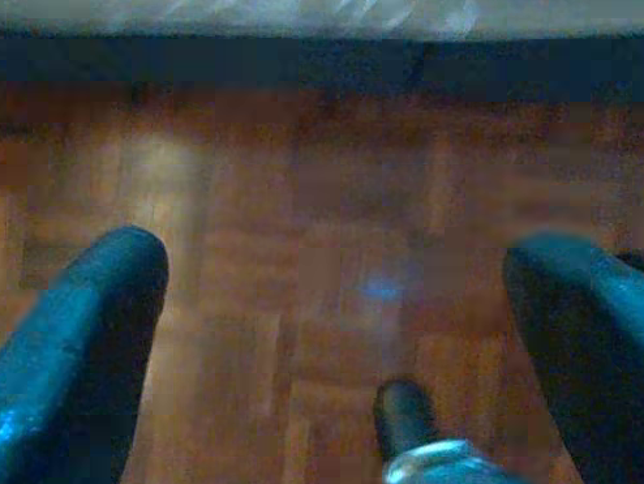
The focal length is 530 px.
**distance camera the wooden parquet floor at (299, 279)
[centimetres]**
About 66.3 cm from the camera.

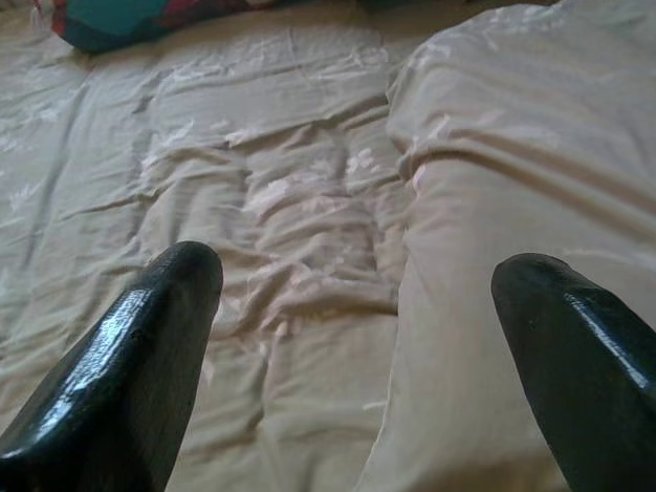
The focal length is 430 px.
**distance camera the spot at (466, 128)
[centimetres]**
About 41.3 cm from the camera.

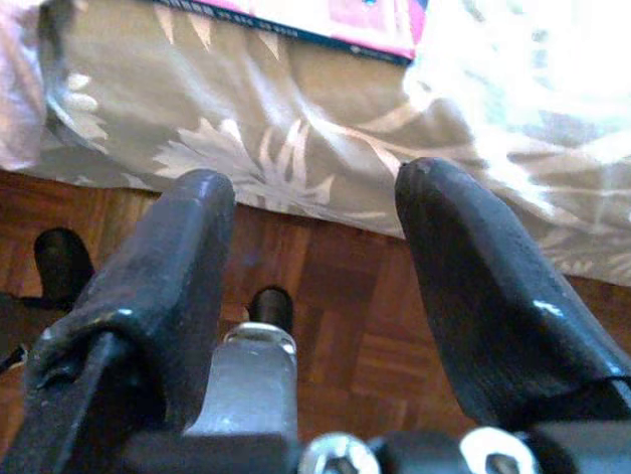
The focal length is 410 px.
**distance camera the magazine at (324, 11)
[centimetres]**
About 23.4 cm from the camera.

